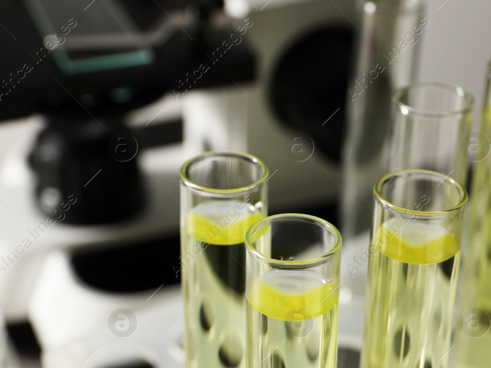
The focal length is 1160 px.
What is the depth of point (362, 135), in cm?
33.3
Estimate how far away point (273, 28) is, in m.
0.370
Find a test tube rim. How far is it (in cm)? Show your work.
Location: (288, 262)
Edges: (245, 240), (341, 244)
Apparent size = sqrt((341 - 245)^2 + (244 - 240)^2) = 96 px
Actual size ≈ 1.8 cm
Distance from the camera = focal length * actual size / apparent size = 1160 * 1.8 / 96 = 21.8 cm
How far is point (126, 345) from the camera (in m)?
0.304
